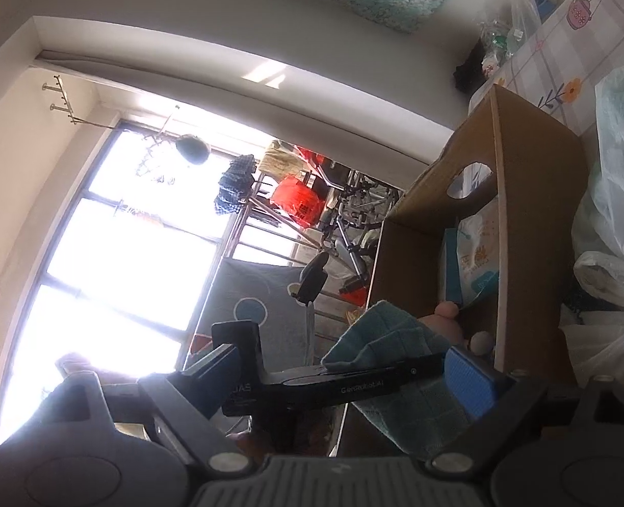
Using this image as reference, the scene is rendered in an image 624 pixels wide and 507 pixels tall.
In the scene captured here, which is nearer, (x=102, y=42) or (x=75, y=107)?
(x=102, y=42)

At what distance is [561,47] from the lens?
1.284ft

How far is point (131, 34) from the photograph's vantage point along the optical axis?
5.039ft

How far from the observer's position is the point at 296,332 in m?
2.658

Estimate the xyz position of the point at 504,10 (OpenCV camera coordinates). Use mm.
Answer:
(911, -1201, 1419)

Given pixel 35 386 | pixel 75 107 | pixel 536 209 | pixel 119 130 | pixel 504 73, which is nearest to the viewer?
pixel 536 209

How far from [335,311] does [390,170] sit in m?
1.285

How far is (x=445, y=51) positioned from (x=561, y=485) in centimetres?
220.4

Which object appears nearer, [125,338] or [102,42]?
[102,42]

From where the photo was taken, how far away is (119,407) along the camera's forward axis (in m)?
0.077

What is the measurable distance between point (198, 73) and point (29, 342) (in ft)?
7.734

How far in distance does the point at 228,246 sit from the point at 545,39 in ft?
8.376

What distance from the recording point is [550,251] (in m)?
0.244

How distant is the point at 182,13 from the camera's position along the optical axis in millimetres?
1552

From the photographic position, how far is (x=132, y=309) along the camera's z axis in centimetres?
264.5

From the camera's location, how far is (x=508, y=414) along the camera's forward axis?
6.8cm

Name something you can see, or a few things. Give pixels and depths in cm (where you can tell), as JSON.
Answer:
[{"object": "box", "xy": [534, 236], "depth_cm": 24.6}, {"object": "cloth", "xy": [376, 332]}]

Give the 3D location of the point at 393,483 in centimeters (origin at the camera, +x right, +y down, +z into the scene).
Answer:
(1.2, 3.6, 5.1)
